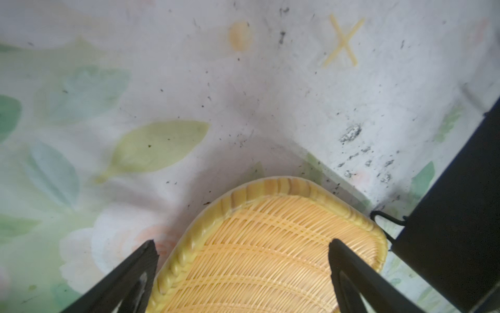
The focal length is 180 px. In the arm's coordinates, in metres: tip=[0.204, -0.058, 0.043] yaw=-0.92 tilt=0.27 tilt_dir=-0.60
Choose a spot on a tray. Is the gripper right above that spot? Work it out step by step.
Tray: pixel (270, 222)
Where the gripper would land: (233, 220)
Offset right in the image ~ 0.028 m
Offset up in the image ~ -0.010 m
Image right, in the arm's axes = (cos(yaw), sin(yaw)) = (cos(-0.92), sin(-0.92)) = (0.606, -0.796)
Image up, in the arm's axes = (-sin(yaw), cos(yaw)) = (0.796, 0.606)
Move = offset right * image right + offset up * image up = 0.028 * (0.606, -0.796) + (-0.010) * (0.796, 0.606) = (0.009, -0.028) m
Goal = tip + move = (0.204, -0.058) + (0.009, -0.028) = (0.213, -0.086) m
Length of the move = sqrt(0.009**2 + (-0.028)**2) = 0.029 m
Lined up (within 0.02 m)? 0.029 >= 0.02, so no
